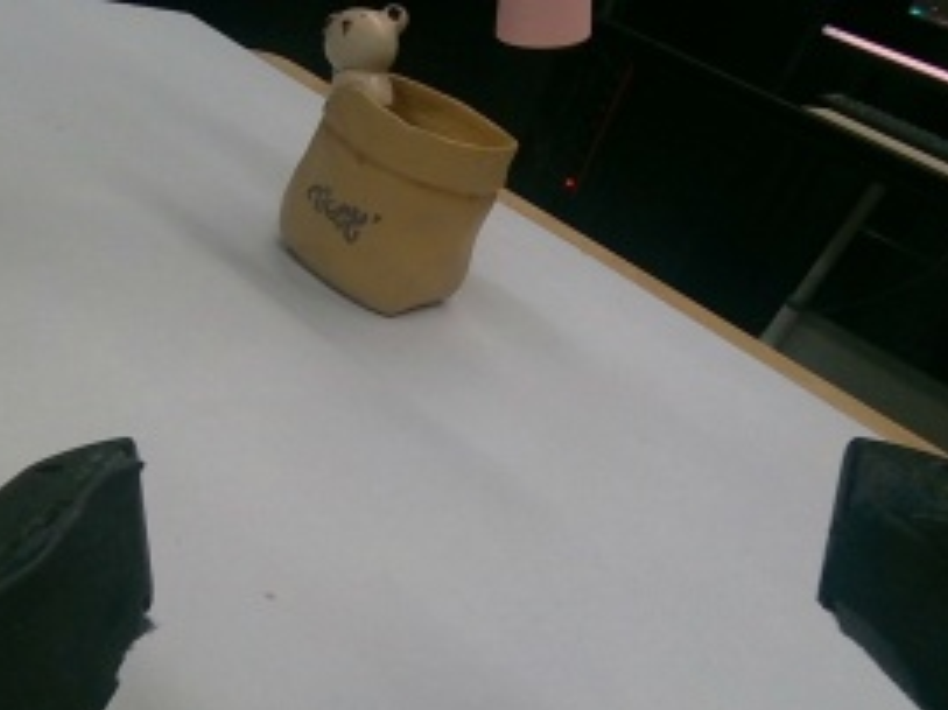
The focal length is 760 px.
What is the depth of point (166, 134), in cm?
39.7
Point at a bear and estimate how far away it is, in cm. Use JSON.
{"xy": [365, 47], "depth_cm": 28.1}
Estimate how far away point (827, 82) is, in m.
1.429
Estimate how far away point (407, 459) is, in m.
0.245
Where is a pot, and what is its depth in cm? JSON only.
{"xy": [390, 215], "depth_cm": 29.3}
